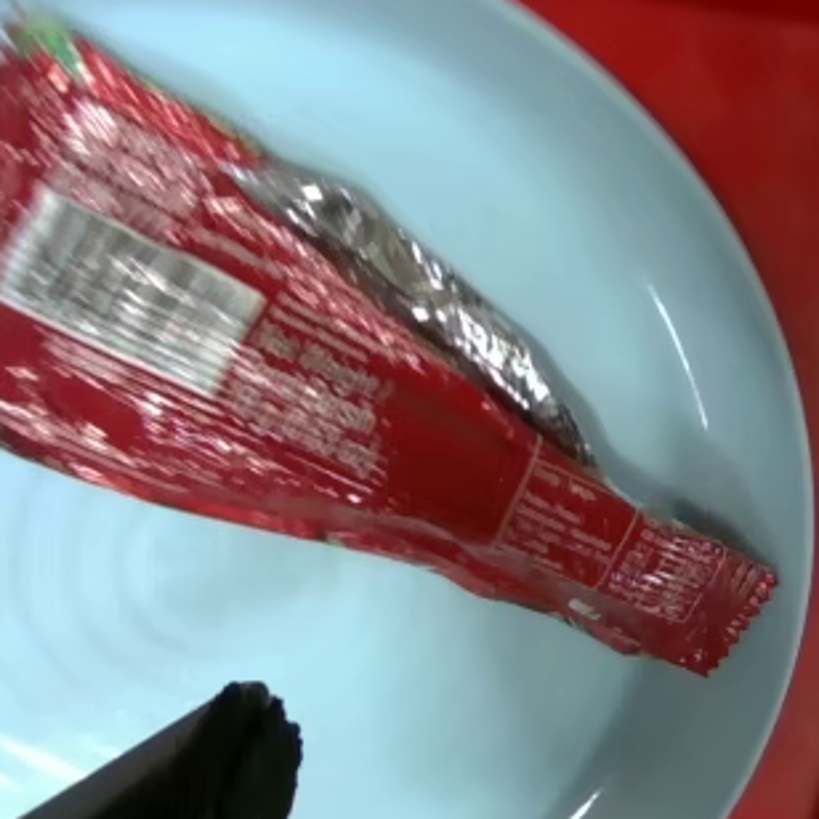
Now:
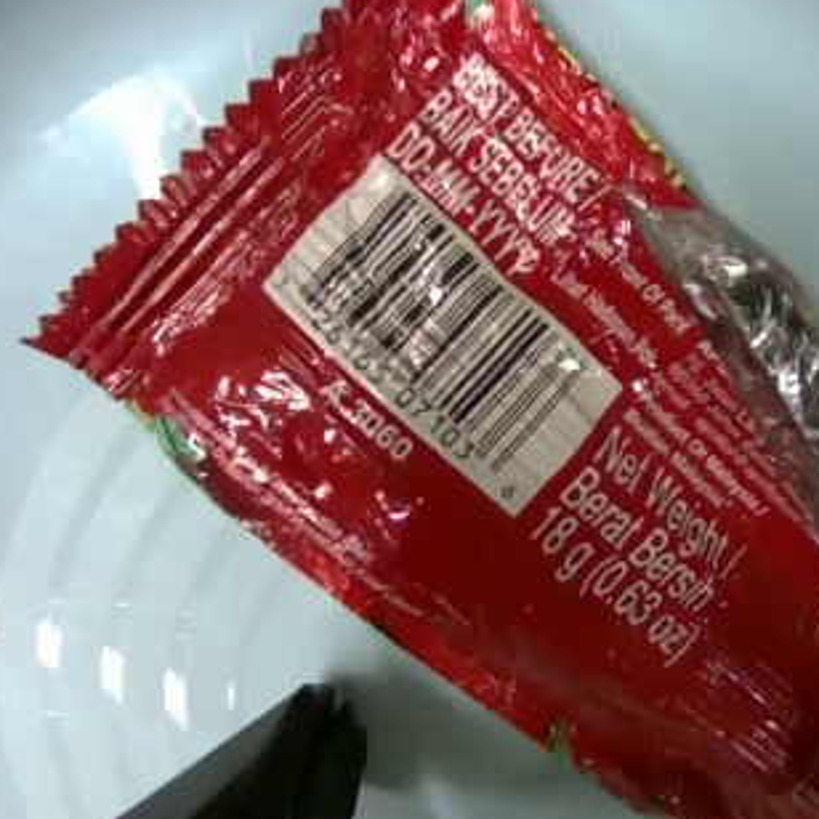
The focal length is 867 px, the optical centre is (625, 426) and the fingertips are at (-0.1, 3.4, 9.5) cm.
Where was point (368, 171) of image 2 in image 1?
[43, 201]
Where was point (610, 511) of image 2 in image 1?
[279, 378]
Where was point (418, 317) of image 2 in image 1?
[105, 285]
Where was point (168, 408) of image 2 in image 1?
out of view
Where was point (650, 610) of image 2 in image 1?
[334, 441]
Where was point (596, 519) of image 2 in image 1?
[272, 386]
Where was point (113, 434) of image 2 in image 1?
out of view
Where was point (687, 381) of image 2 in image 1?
[308, 279]
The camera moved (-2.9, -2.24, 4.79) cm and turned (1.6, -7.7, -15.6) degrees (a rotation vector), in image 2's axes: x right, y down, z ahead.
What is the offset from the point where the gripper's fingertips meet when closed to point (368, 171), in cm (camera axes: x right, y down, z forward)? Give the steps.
In image 1: (43, 201)
Lens distortion: small
With the camera's turn undone = (43, 201) rotated by (-1.6, 7.7, 15.6) degrees = (272, 120)
Shift in x = 272 - 368 = -96 px
Pixels from centre = 272 - 625 = -353 px
Depth = (focal length · move right - pixels from centre · move ahead) / shift = (867 · (-2.9) - (-353) · 4.79) / (-96) = (-2514.3 - (-1690.87)) / (-96) = -823.43 / (-96) = 8.6 cm
Right of the camera = (x - centre x) · depth / focal length = (368 - 625) · 8.6 / 867 = -2.5 cm
Down from the camera = (y - centre y) · depth / focal length = (171 - 426) · 8.6 / 867 = -2.5 cm
From the fingertips = (right, down, depth) - fingertips = (-2.5, -2.5, 8.6) - (-0.1, 3.4, 9.5) = (-2.4, -5.9, -0.9) cm
Would closing now pinch that exact spot? no
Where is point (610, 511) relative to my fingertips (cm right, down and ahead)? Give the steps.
In image 1: (279, 378)
Lens distortion: small
With the camera's turn undone = (279, 378) rotated by (-1.6, 7.7, 15.6) degrees = (428, 332)
Shift in x = 428 - 610 = -182 px
Pixels from centre = 428 - 625 = -197 px
Depth = (focal length · move right - pixels from centre · move ahead) / shift = (867 · (-2.9) - (-197) · 4.79) / (-182) = (-2514.3 - (-943.63)) / (-182) = -1570.67 / (-182) = 8.6 cm
Right of the camera = (x - centre x) · depth / focal length = (610 - 625) · 8.6 / 867 = -0.1 cm
Down from the camera = (y - centre y) · depth / focal length = (511 - 426) · 8.6 / 867 = 0.8 cm
From the fingertips = (right, down, depth) - fingertips = (-0.1, 0.8, 8.6) - (-0.1, 3.4, 9.5) = (0.0, -2.6, -0.9) cm
Would closing now pinch that exact spot? no
